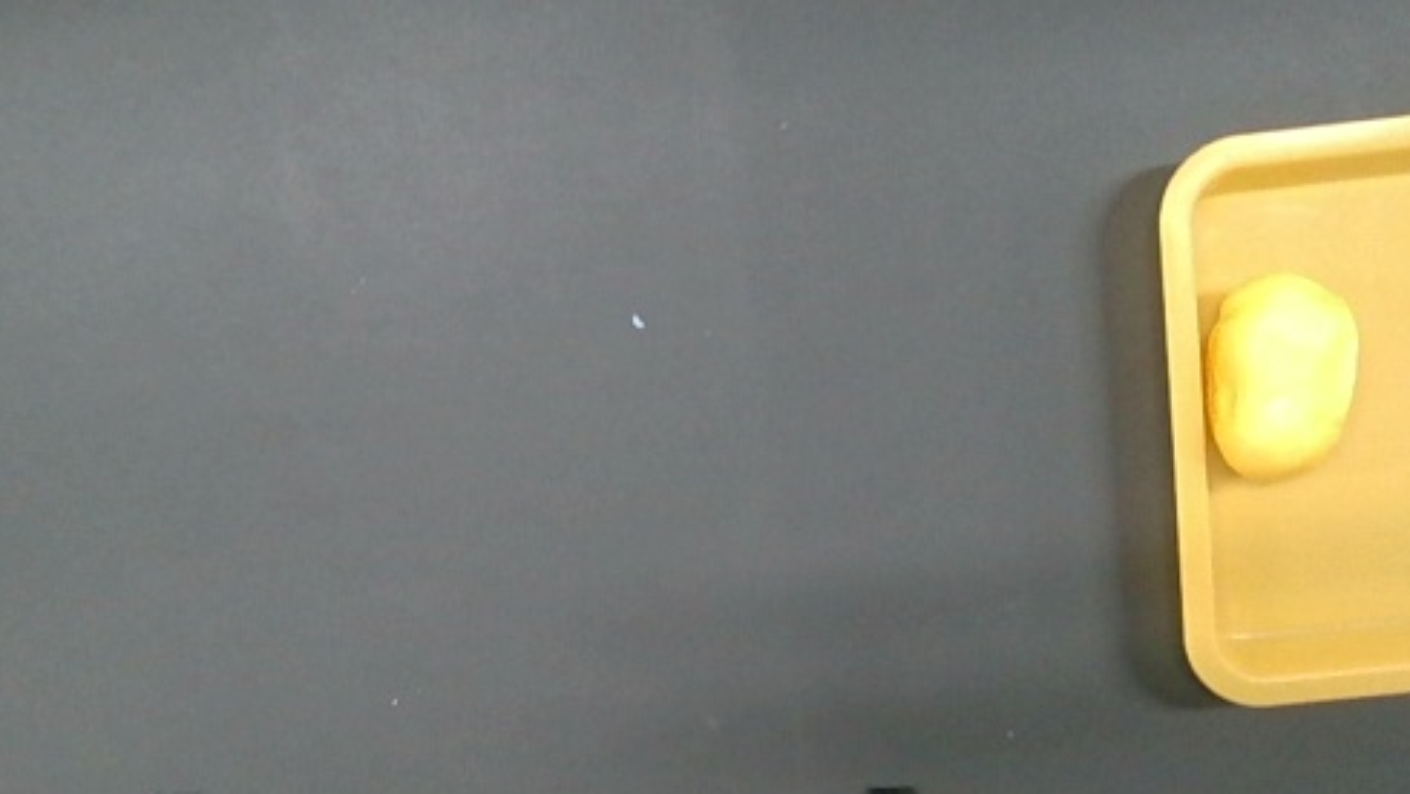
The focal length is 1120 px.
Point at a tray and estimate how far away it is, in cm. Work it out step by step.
Location: (1365, 573)
Opposite edges: (1338, 124), (1365, 693)
Size in pixels = sqrt((1365 - 1338)^2 + (693 - 124)^2) = 570 px
Actual size: about 26.4 cm
Depth = focal length * actual size / size in pixels = 1120 * 26.4 / 570 = 51.9 cm
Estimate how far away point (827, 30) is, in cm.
52.1
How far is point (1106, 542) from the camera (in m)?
0.54
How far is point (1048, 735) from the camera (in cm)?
55.1
